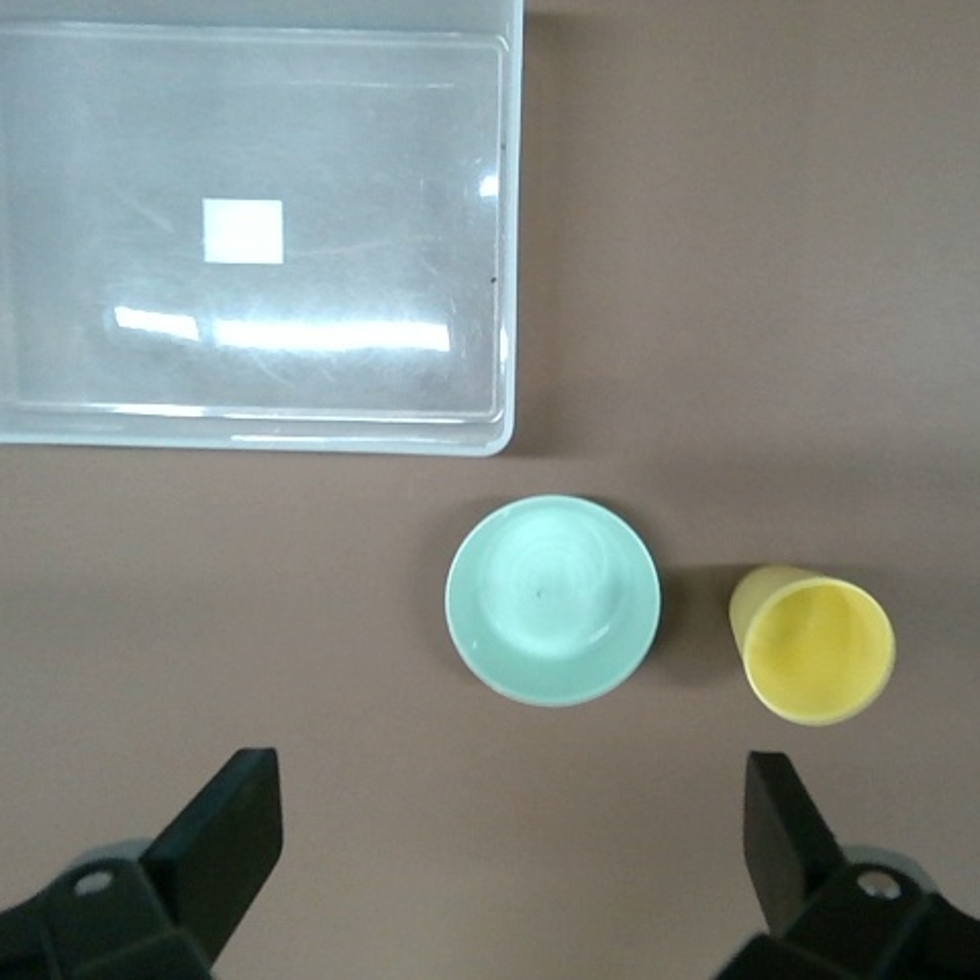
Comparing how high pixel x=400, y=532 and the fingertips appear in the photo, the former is higher.
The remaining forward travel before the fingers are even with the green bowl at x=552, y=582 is 0.32 m.
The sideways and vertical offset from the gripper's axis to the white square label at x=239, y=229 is 0.18 m left and 0.19 m up.
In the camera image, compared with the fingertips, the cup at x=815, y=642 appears higher.
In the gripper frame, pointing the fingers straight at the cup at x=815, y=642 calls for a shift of 0.16 m right and 0.05 m down.
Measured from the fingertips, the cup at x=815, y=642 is 0.33 m away.
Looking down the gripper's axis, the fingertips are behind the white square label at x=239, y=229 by 0.31 m.
